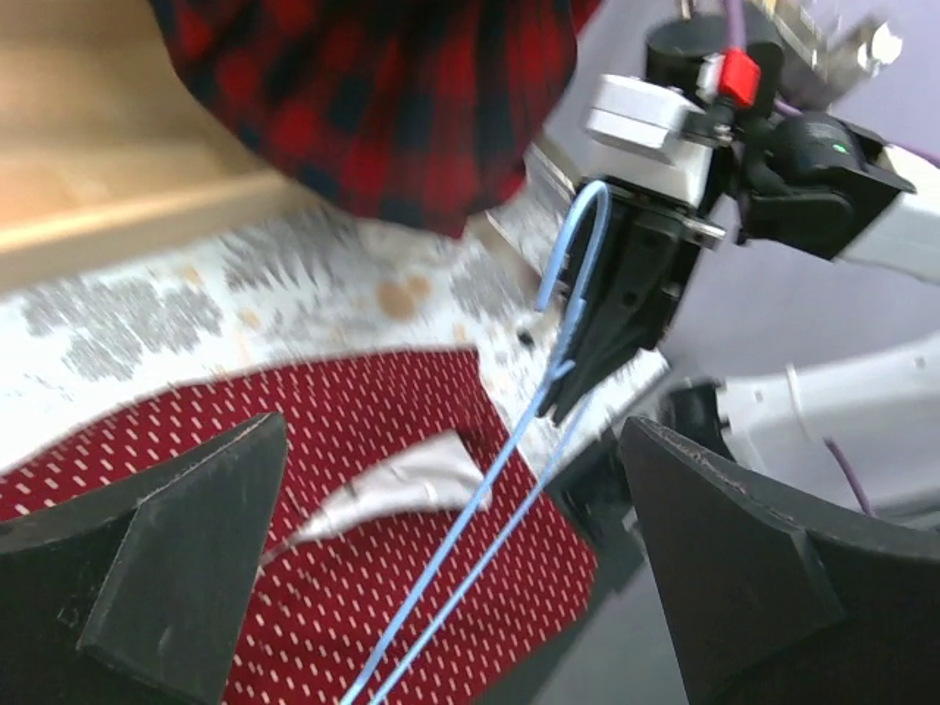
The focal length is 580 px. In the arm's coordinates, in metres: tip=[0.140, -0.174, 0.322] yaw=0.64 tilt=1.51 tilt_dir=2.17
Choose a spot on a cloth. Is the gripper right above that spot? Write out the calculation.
Cloth: pixel (403, 109)
Going straight down, the gripper lands at: (181, 622)
Error right in the image ≈ 0.030 m
Error up in the image ≈ 0.350 m
Image right, in the arm's axes = (cos(yaw), sin(yaw)) = (cos(0.64), sin(0.64)) = (0.802, 0.597)
Image up, in the arm's axes = (-sin(yaw), cos(yaw)) = (-0.597, 0.802)
Move = error right × image right + error up × image up = 0.030 × (0.802, 0.597) + 0.350 × (-0.597, 0.802) = (-0.185, 0.299) m
New position = tip + move = (0.140, -0.174) + (-0.185, 0.299) = (-0.045, 0.125) m
Distance to move = √((-0.185)² + 0.299²) = 0.352 m
Lined up (within 0.02 m)? 0.352 ≥ 0.02, so no
